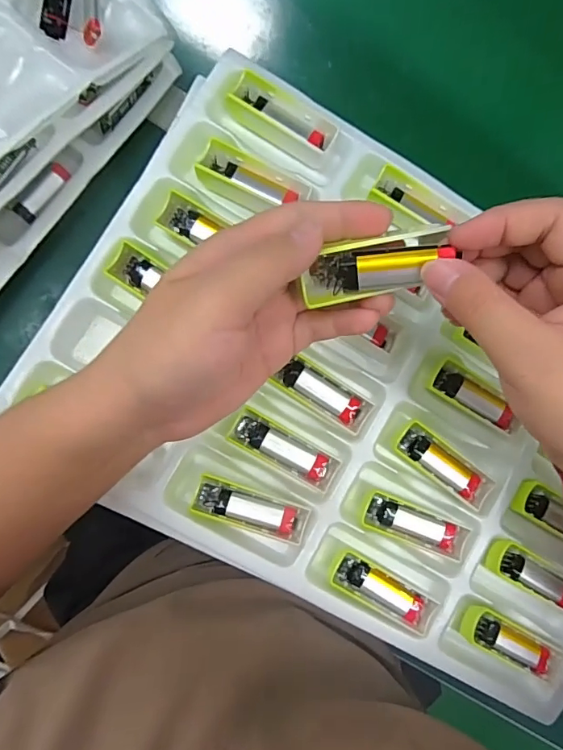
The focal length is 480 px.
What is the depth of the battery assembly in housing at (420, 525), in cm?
35.2
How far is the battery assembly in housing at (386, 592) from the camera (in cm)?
34.8
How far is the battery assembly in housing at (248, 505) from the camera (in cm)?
33.7
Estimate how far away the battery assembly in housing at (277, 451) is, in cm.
34.1
